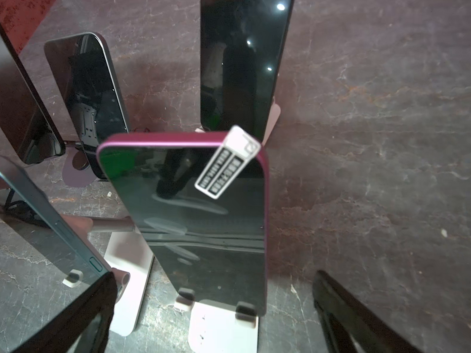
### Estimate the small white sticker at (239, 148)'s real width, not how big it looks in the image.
1cm

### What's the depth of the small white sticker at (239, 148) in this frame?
6cm

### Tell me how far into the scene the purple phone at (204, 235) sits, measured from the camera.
10cm

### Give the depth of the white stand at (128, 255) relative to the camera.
25cm

